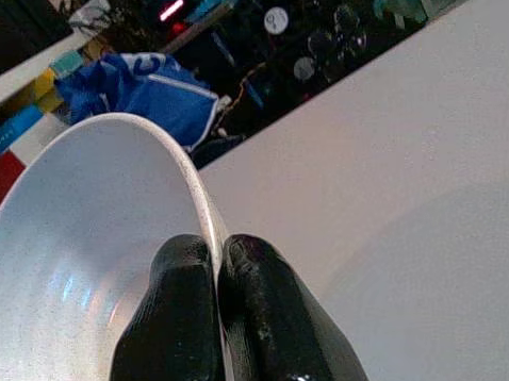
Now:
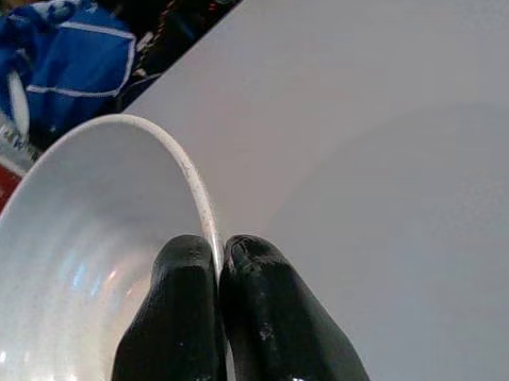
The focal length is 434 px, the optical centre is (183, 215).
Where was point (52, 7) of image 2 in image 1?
[139, 60]
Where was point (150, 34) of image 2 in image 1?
[227, 98]
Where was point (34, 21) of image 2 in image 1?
[122, 70]
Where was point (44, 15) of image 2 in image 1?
[130, 66]
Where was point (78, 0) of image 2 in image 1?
[163, 57]
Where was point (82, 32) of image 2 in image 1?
[166, 86]
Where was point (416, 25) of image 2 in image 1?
out of view
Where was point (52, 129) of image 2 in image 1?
hidden
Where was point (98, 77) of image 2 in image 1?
[177, 130]
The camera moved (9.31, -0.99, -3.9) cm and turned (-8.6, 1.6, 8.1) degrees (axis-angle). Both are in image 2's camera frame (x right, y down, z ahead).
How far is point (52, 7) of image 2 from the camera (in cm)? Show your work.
Match in image 1: (139, 60)
Lens distortion: small
Corrected for the turn = (139, 60) rotated by (8.6, -1.6, -8.1) degrees = (96, -9)
Disparity in x = 96 - 52 = 44 px
Pixels from centre = 96 - 183 = -87 px
Depth = (focal length · move right - pixels from centre · move ahead) / disparity = (434 · 9.31 - (-87) · (-3.9)) / 44 = (4040.54 - 339.3) / 44 = 3701.24 / 44 = 84.1 cm
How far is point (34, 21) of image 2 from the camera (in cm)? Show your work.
Match in image 1: (122, 70)
Lens distortion: small
Corrected for the turn = (122, 70) rotated by (8.6, -1.6, -8.1) degrees = (79, 4)
Disparity in x = 79 - 34 = 45 px
Pixels from centre = 79 - 183 = -104 px
Depth = (focal length · move right - pixels from centre · move ahead) / disparity = (434 · 9.31 - (-104) · (-3.9)) / 45 = (4040.54 - 405.6) / 45 = 3634.94 / 45 = 80.8 cm
